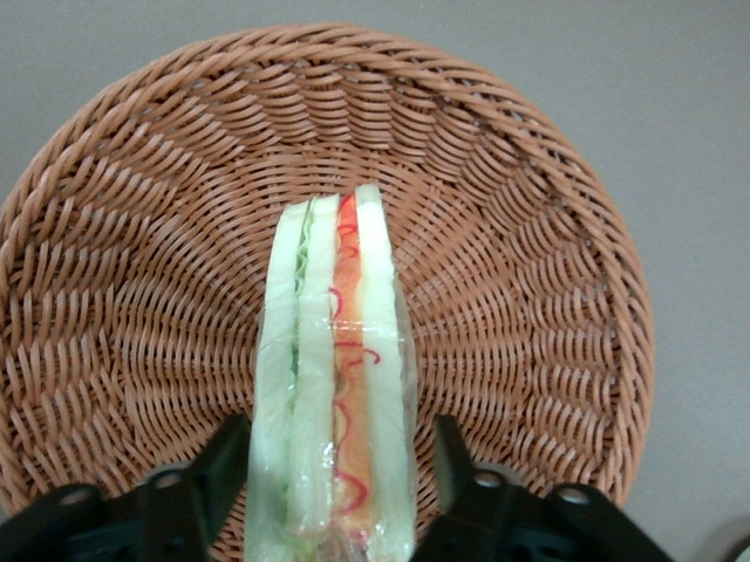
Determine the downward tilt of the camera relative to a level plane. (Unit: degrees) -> 85
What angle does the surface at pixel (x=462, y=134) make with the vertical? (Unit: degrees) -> 27
